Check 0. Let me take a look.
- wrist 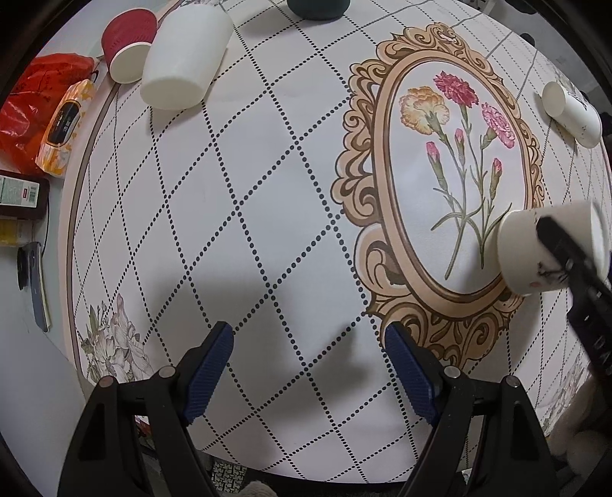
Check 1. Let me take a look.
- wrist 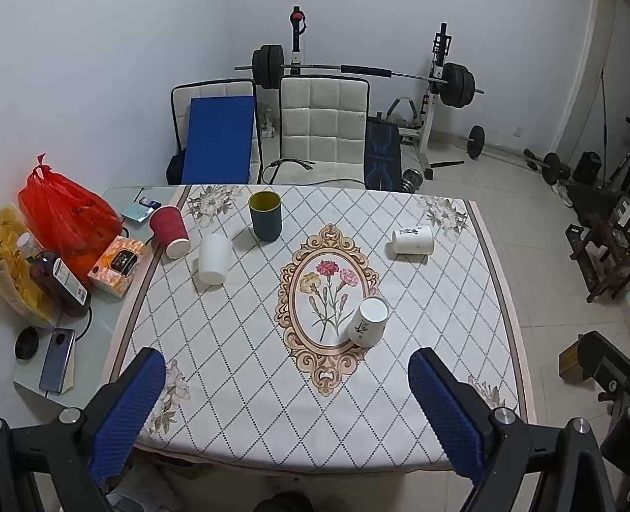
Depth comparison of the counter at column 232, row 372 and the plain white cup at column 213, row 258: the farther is the plain white cup.
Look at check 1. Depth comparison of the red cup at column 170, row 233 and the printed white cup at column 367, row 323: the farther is the red cup.
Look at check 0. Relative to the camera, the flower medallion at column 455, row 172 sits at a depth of 12.1 inches.
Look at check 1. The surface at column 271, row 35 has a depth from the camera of 75.1 inches.
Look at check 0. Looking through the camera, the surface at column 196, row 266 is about 13.4 inches away.
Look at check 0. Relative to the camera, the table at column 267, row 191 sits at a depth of 13.0 inches.
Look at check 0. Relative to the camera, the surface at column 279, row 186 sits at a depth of 13.0 inches.
